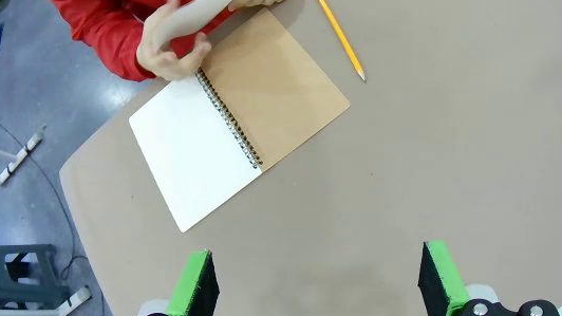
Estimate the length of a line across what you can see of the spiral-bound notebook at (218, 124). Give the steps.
Actual size ≈ 27.6 cm
Edges: (153, 175), (308, 56)
Size in the image = sqrt((308 - 153)^2 + (175 - 56)^2) = 195 px
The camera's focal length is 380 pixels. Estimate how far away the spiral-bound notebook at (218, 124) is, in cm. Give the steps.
Distance = focal length * actual size / size in the image = 380 * 27.6 / 195 = 53.8 cm
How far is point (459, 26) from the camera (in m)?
0.45
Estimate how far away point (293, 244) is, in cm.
44.1
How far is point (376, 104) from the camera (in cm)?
45.8
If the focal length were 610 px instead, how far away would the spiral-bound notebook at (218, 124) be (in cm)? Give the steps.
Distance = focal length * actual size / size in the image = 610 * 27.6 / 195 = 86.3 cm
